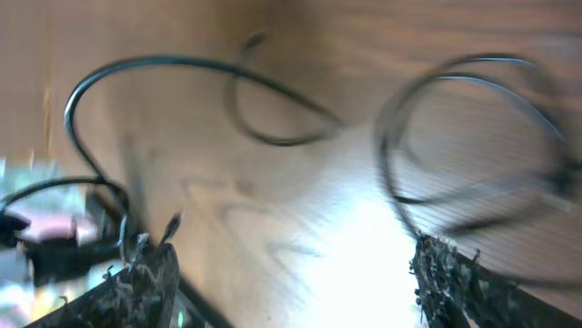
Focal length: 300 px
What's the distance to pixel [248, 97] from the camera position? Use centimeters. Just the number.
36.6
Pixel [125, 183] is further than pixel [135, 266] by how much? Use centimeters. Just the number.
52.6
So how far away from us is pixel [349, 246] in this picture? Use centimeters. Just the number.
30.0
If you measured straight from pixel [152, 222] to pixel [125, 183] with a ruler, what would you get? Use centimeters. Just the number.
11.8
which of pixel [348, 253] and pixel [152, 222] does the camera see from farther away
pixel [152, 222]
I need to know: is pixel [487, 58] over 11 centimetres from the camera?
yes
